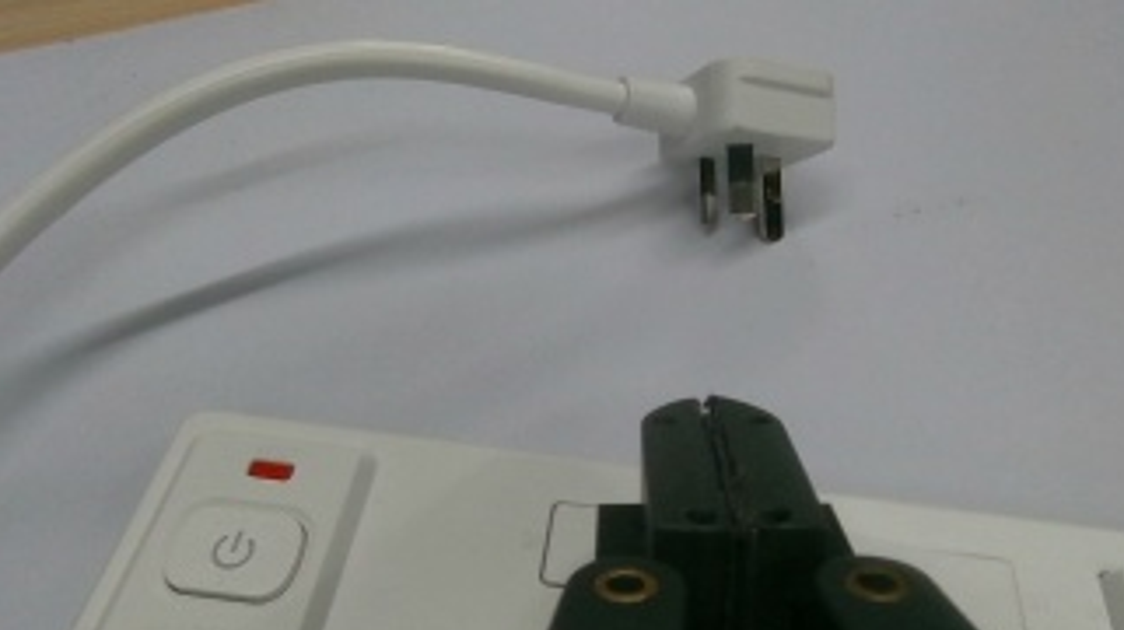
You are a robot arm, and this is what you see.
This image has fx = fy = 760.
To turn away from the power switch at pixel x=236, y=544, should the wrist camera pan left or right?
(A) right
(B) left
(A)
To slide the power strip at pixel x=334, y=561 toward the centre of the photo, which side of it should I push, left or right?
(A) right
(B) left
(B)
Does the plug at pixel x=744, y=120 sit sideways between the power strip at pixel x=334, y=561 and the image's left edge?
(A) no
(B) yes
(A)
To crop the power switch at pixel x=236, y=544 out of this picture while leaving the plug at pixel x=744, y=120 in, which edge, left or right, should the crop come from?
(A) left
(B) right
(A)
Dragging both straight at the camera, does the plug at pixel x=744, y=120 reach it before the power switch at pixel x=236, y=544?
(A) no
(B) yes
(A)
